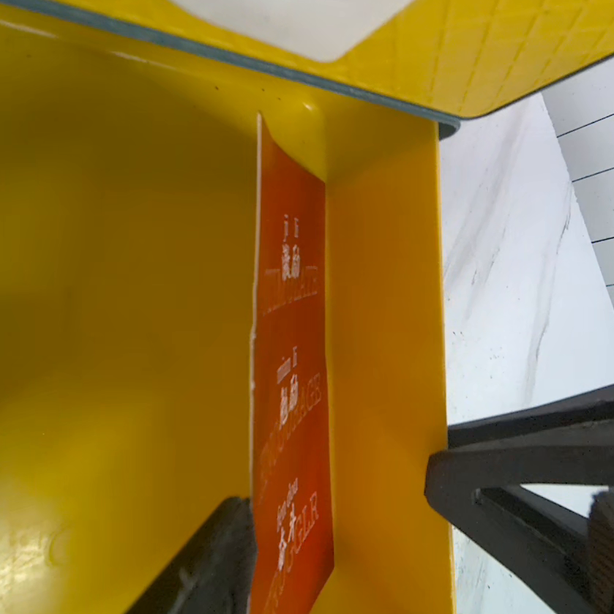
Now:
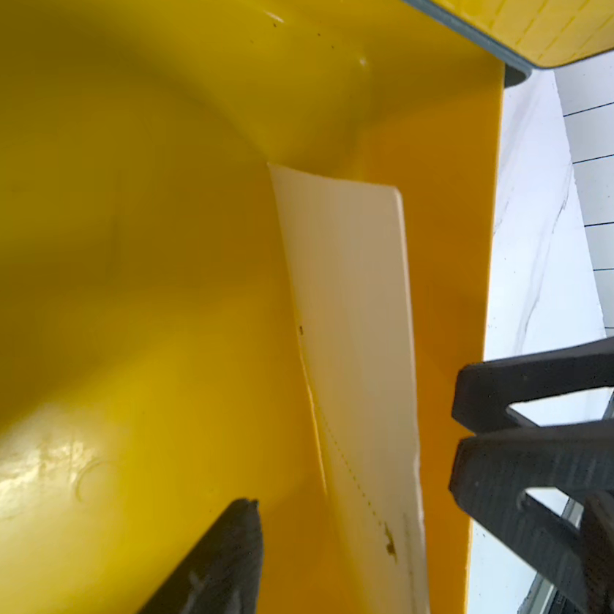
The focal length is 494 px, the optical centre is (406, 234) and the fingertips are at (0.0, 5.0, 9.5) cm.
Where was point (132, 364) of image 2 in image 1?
[91, 433]
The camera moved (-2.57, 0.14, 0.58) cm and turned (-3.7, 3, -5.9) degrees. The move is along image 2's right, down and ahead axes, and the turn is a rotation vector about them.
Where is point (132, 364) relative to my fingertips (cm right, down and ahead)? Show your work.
Same point in image 1: (91, 433)
Lens distortion: small
With the camera's turn undone = (91, 433) rotated by (3.7, -3, 5.9) degrees = (43, 368)
Disparity in x = 43 - 132 = -89 px
Pixels from centre = 43 - 406 = -363 px
Depth = (focal length · move right - pixels from centre · move ahead) / disparity = (494 · (-2.57) - (-363) · 0.58) / (-89) = (-1269.58 - (-210.54)) / (-89) = -1059.04 / (-89) = 11.9 cm
Right of the camera ≈ -6.6 cm
Down from the camera ≈ 2.9 cm
Offset = (right, down, depth) - fingertips = (-6.6, 2.9, 11.9) - (0.0, 5.0, 9.5) = (-6.6, -2.1, 2.4) cm
Is that point where the fingertips would close? no
